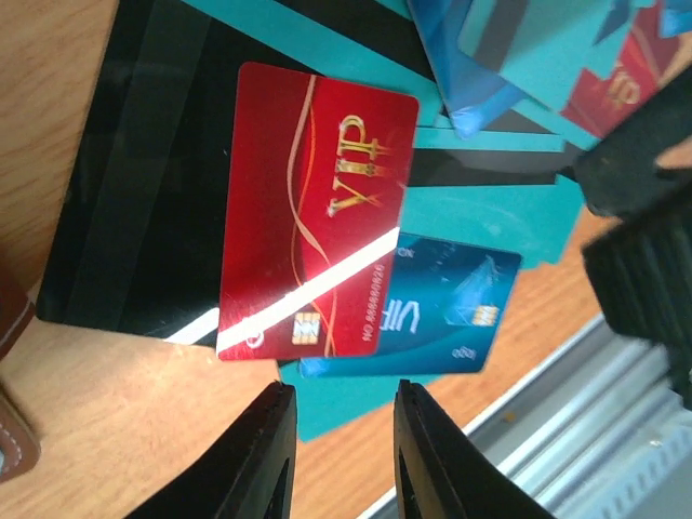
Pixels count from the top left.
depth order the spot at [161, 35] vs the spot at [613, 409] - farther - The spot at [613, 409]
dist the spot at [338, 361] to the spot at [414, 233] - 2.0 in
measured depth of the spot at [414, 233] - 5.7 in
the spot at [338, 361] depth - 5.7 in
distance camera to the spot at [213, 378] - 5.2 in
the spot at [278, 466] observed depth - 3.3 in
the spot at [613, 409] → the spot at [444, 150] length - 7.8 in
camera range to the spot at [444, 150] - 5.5 in
